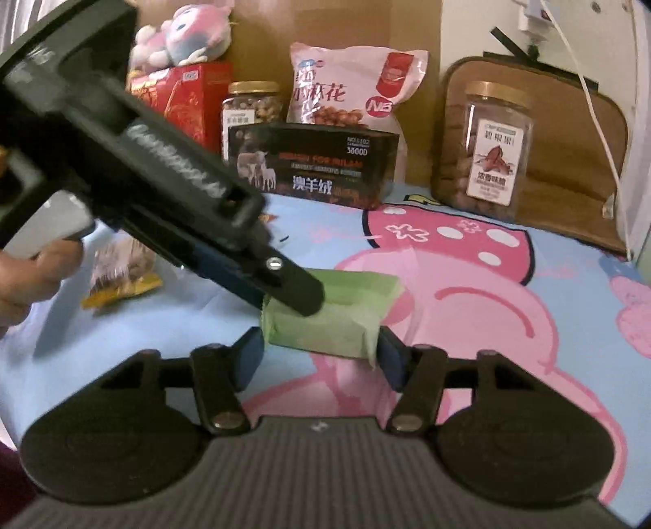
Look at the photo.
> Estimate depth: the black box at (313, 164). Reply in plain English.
Somewhere near 331 millimeters.
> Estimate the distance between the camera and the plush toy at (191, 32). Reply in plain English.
Approximately 398 millimeters.
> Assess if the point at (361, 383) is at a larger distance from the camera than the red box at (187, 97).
No.
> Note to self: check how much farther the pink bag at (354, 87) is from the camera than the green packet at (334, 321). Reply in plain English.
Roughly 287 millimeters.
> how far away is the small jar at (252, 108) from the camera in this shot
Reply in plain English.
Somewhere near 437 millimeters.
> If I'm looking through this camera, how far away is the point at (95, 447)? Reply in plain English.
That's 38 millimeters.
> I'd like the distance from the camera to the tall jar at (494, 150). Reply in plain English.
297 millimeters from the camera.
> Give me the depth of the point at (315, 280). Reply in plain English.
I'd say 132 millimeters.
